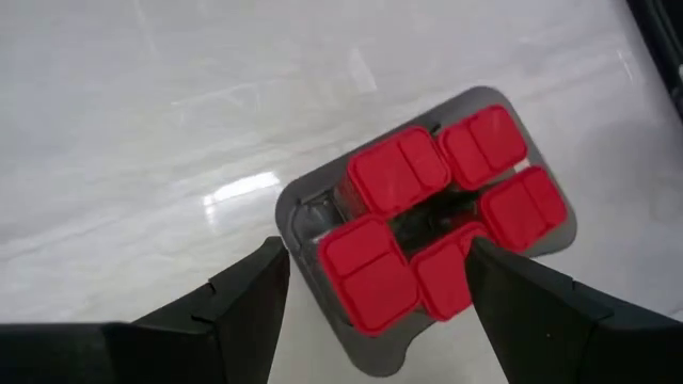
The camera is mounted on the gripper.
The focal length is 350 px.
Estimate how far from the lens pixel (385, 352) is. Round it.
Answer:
0.21 m.
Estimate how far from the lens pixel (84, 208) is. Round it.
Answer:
0.27 m.
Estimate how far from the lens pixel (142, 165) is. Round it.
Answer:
0.28 m.
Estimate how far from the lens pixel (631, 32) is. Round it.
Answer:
0.40 m.
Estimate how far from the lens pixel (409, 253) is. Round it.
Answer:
0.23 m.
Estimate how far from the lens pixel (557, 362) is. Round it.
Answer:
0.07 m.
